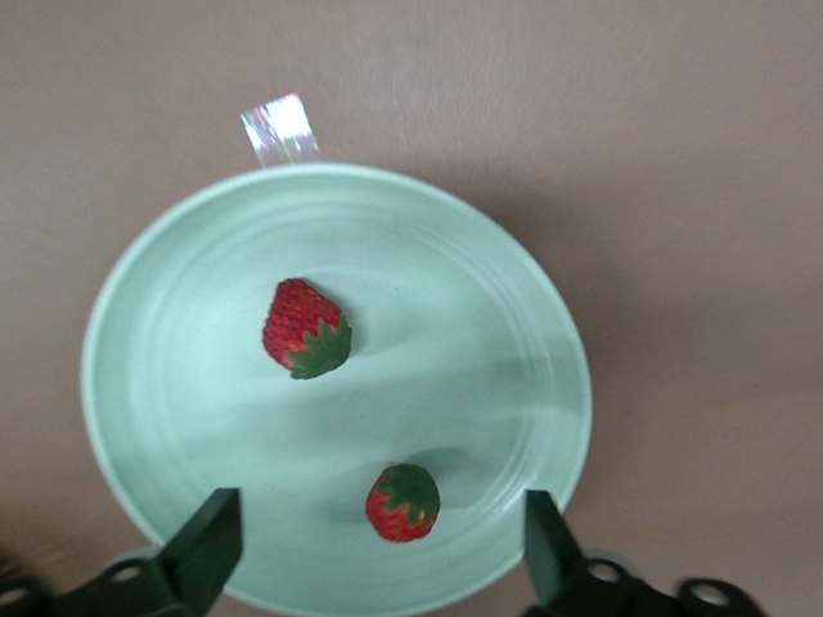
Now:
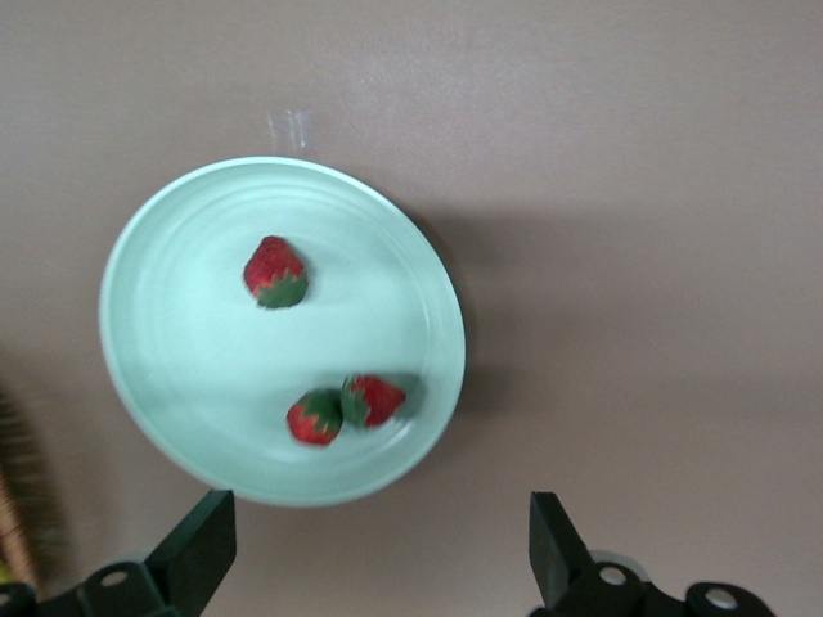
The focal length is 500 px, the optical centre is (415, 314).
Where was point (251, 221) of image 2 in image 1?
[256, 267]
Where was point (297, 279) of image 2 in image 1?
[337, 331]
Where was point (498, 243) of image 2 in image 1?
[590, 212]
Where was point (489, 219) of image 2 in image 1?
[571, 182]
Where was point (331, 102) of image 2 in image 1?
[322, 79]
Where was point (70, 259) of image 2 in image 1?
[41, 373]
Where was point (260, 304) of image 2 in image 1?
[296, 374]
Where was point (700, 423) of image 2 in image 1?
out of view
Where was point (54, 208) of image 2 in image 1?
[4, 315]
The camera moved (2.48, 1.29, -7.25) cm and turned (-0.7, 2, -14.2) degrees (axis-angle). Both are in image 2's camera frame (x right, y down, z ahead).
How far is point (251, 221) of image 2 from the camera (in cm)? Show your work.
Same point in image 1: (256, 267)
Lens distortion: small
Corrected for the turn = (256, 267) rotated by (0.7, -2, 14.2) degrees = (254, 220)
Disparity in x = 254 − 251 = 3 px, too small to triangulate
Depth by eye ≈ 26.7 cm
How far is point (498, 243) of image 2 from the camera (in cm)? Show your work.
Same point in image 1: (590, 212)
Lens distortion: small
Corrected for the turn = (590, 212) rotated by (0.7, -2, 14.2) degrees = (591, 250)
Disparity in x = 591 − 498 = 93 px
Pixels from centre = 591 − 415 = 176 px
Depth = (focal length × move right − pixels from centre × move ahead) ÷ disparity = (500 × 2.48 − 176 × (-7.25)) ÷ 93 = (1240 − (-1276)) ÷ 93 = 2516 ÷ 93 = 27.1 cm
